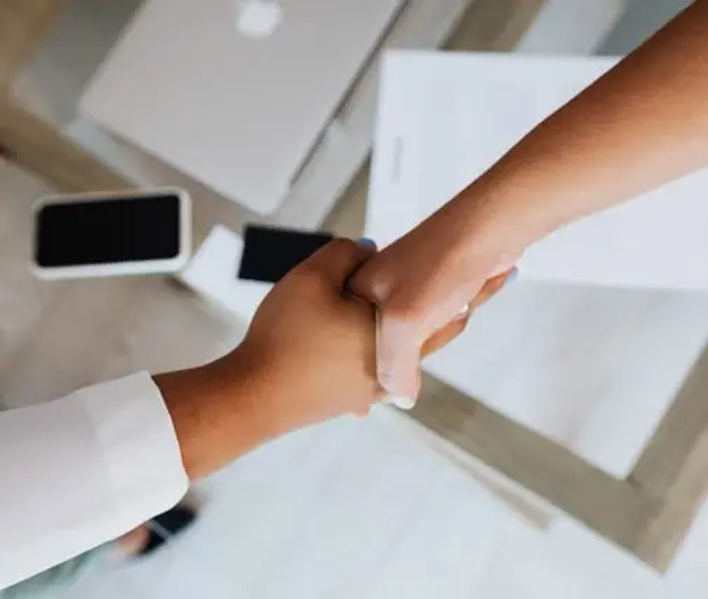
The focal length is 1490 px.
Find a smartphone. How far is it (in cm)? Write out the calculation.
Position in the image: (112, 233)
Opposite edges: (34, 241), (191, 226)
Span in the image = √((191 − 34)² + (241 − 226)²) = 158 px
Real span ≈ 14.7 cm
Depth = focal length × real span / span in the image = 1490 × 14.7 / 158 = 138.6 cm
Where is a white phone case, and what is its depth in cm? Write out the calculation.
Position in the image: (122, 265)
Opposite edges: (32, 260), (191, 227)
Span in the image = √((191 − 32)² + (260 − 227)²) = 162 px
Real span ≈ 15.1 cm
Depth = focal length × real span / span in the image = 1490 × 15.1 / 162 = 138.9 cm
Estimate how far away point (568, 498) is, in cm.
124.4
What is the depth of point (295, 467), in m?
1.74
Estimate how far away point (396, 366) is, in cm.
109.8
